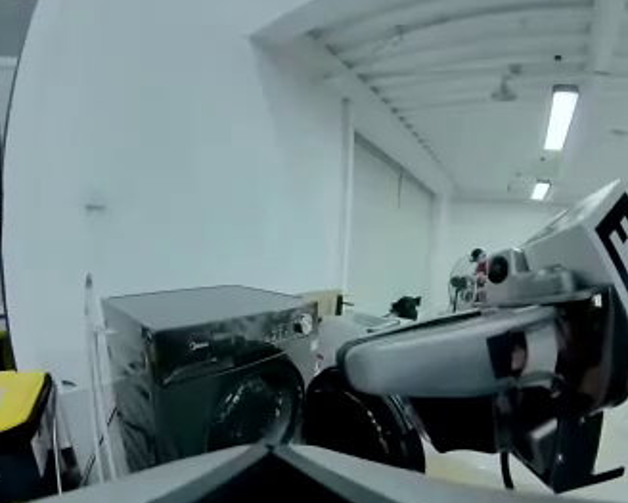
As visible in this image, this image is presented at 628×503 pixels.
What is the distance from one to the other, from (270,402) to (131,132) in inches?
50.41

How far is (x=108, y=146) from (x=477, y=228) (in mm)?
5878

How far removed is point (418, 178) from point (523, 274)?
4.927 meters

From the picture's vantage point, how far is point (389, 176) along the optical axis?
12.401 feet

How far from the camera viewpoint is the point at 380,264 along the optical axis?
3645 millimetres

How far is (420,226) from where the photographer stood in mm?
4939

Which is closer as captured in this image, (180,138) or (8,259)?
(8,259)

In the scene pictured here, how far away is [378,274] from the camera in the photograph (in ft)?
11.867

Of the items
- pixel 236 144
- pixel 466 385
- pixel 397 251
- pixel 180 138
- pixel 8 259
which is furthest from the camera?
pixel 397 251

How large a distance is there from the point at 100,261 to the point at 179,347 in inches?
30.27

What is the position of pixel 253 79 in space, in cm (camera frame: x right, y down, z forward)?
(-33.9, -108.3, 168.6)

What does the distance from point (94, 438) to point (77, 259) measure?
2.335 ft

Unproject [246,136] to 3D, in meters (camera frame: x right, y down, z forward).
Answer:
(-0.383, -0.689, 1.657)

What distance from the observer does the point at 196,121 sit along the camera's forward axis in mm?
1377

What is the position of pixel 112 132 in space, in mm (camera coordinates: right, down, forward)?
(-834, -547, 1040)

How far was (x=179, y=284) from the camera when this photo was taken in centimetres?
131.6

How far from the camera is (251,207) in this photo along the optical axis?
1709 mm

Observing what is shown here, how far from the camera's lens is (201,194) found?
56.14 inches

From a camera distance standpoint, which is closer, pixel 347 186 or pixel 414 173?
pixel 347 186

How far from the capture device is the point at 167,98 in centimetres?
124.2

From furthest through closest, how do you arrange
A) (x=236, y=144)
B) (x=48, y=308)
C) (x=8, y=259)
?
(x=236, y=144)
(x=48, y=308)
(x=8, y=259)

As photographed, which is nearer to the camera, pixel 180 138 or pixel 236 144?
pixel 180 138

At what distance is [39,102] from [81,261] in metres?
0.669
